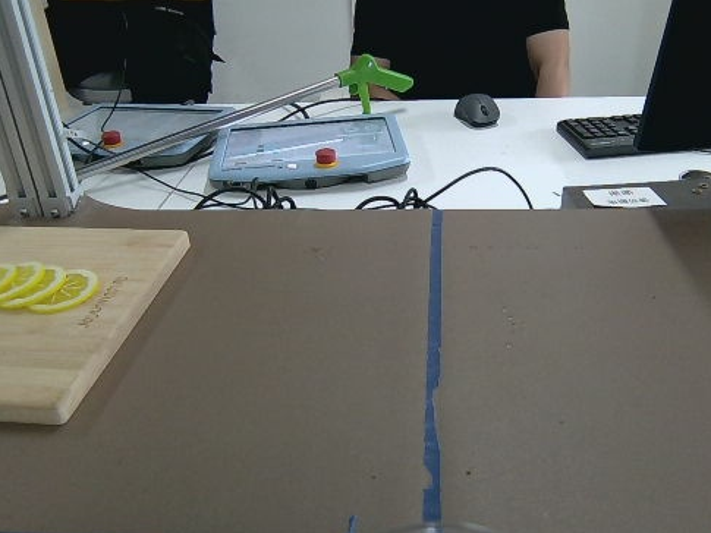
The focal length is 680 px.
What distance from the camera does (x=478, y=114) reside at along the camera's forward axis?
1179mm

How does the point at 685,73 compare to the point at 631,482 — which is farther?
the point at 685,73

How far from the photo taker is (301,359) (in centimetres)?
49.3

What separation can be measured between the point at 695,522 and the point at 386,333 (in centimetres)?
23.8

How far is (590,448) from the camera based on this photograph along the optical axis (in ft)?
1.327

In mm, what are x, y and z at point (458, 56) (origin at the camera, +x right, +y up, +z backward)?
(230, 471, -1505)

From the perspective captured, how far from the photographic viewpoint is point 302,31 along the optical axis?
2.475 meters

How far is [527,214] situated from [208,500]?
418 millimetres

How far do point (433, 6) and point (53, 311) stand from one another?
120.8cm

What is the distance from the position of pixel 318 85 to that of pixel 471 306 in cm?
72.5

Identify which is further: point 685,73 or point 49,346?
point 685,73

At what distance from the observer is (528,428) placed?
42.2cm

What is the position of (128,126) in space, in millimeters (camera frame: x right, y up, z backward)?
(-393, 243, -1181)

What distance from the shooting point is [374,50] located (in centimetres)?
155.8

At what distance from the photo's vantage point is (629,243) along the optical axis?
606 mm

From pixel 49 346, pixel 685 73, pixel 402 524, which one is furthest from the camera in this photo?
pixel 685 73

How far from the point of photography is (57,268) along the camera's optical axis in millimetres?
574

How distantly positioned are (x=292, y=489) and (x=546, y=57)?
1.272m

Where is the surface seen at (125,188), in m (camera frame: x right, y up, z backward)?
(-0.348, 0.119, -1.034)

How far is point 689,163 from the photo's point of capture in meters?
0.996

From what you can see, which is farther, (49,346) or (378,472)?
(49,346)

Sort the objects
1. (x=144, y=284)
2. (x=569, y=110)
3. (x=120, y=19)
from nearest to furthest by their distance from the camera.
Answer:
(x=144, y=284)
(x=569, y=110)
(x=120, y=19)
